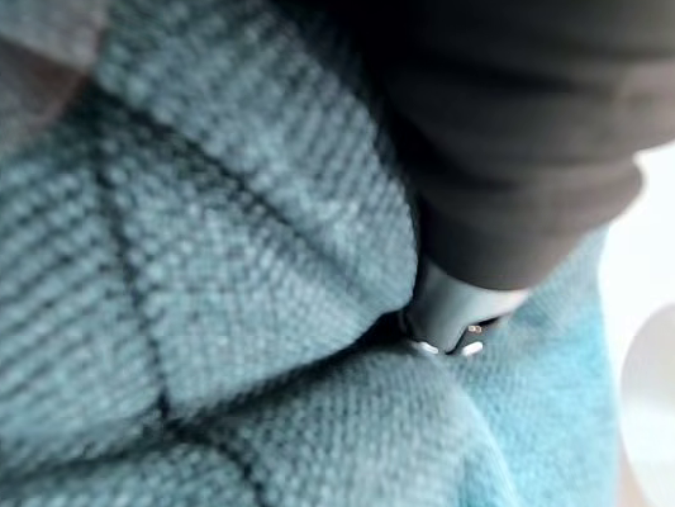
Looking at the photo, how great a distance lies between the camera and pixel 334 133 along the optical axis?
0.06 meters

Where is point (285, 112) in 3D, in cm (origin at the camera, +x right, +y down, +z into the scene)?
(-0.8, -2.3, 6.1)

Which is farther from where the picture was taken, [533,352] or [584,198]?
[533,352]

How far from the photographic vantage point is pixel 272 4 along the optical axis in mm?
62

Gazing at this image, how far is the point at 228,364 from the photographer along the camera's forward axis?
0.06 meters

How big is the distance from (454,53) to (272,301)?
4.7 centimetres

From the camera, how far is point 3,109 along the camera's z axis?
51 mm

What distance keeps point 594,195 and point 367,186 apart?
0.04 metres

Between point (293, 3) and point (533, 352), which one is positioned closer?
point (293, 3)

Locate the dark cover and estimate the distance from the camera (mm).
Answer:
[528,94], 55 mm

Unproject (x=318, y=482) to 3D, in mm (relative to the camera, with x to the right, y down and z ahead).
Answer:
(-3, 36, 61)

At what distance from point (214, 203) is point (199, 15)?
2.7cm

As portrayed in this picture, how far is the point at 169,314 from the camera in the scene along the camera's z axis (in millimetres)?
57

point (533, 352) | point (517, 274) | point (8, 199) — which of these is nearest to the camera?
point (8, 199)

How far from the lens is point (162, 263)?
54mm

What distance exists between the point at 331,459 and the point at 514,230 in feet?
0.16

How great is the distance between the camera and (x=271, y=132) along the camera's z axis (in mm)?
60

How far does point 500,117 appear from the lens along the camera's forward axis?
0.06m

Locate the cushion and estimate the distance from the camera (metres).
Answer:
[174, 312], 0.057 metres
